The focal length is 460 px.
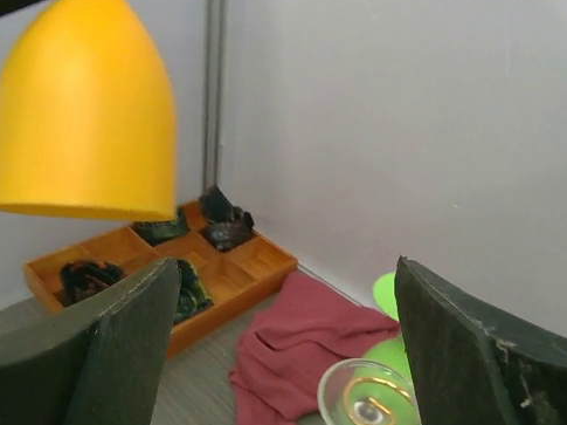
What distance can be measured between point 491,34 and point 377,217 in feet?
0.98

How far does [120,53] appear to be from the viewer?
19.2 cm

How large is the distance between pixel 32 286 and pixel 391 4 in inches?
25.68

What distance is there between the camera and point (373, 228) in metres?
0.72

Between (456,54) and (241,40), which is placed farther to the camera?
(241,40)

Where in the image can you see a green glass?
(392, 296)

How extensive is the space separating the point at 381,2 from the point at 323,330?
45.6 cm

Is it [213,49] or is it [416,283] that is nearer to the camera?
[416,283]

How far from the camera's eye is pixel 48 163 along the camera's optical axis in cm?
17.5

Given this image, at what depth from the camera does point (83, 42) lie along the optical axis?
7.32 inches

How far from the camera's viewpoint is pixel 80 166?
0.18 meters

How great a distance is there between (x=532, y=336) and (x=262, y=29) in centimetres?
73.9

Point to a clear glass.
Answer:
(371, 408)

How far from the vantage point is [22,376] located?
66 mm

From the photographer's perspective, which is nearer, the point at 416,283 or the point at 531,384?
the point at 531,384

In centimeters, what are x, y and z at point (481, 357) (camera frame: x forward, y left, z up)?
(8.2, -3.6, -2.6)

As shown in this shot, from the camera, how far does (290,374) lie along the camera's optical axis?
59.7 centimetres

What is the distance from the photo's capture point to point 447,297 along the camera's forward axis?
4.12 inches

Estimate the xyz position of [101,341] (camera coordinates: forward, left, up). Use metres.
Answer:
(0.092, 0.036, -0.026)

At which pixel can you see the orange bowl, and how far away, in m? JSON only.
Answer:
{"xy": [83, 103], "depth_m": 0.180}
